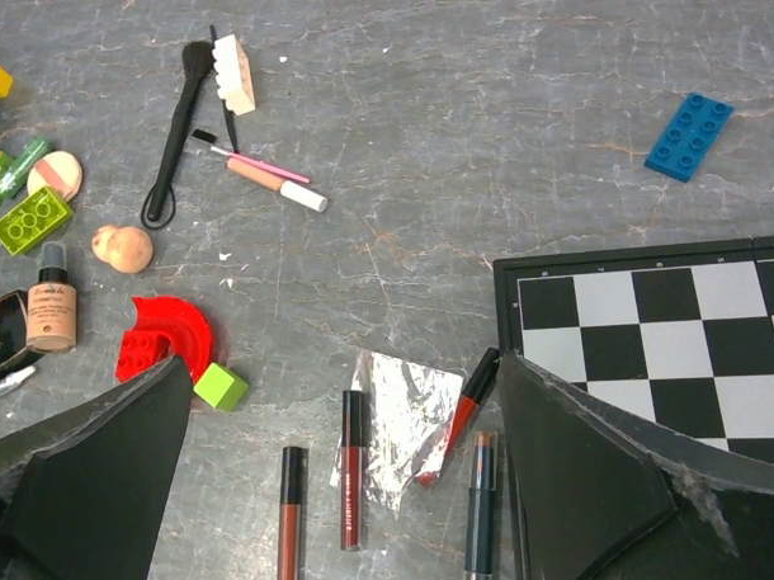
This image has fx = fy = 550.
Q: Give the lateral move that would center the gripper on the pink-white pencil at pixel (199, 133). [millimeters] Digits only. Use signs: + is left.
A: +135
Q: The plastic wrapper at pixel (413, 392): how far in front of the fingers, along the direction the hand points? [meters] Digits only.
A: 0.108
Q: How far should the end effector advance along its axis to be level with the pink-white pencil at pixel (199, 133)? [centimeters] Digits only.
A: 35.8
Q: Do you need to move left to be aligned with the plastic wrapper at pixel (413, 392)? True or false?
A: false
